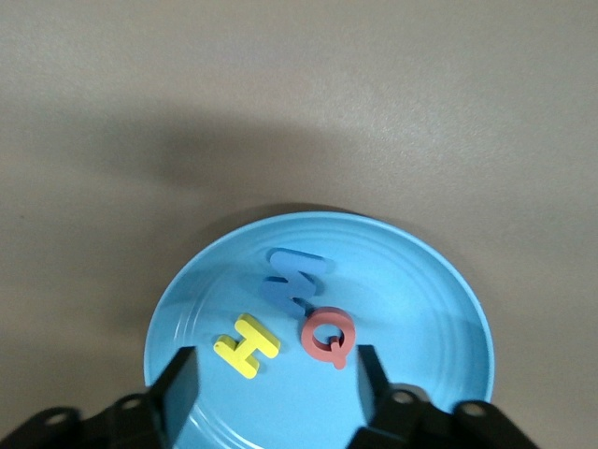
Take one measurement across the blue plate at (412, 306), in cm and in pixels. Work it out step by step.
Physical size ≈ 18.6 cm
Edges: (149, 330), (489, 330)
Size in the image = 489 - 149 = 340 px
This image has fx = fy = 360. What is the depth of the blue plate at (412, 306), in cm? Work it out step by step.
Distance = focal length * physical size / size in the image = 360 * 18.6 / 340 = 19.7 cm
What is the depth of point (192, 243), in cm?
21.3
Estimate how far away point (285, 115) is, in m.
0.196
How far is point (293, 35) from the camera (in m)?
0.187
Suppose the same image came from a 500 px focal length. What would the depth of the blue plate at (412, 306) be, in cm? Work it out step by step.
Distance = focal length * physical size / size in the image = 500 * 18.6 / 340 = 27.4 cm
